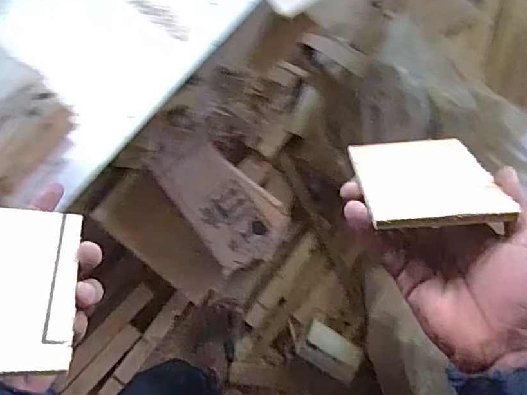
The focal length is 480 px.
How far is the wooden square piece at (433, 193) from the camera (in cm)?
36.5
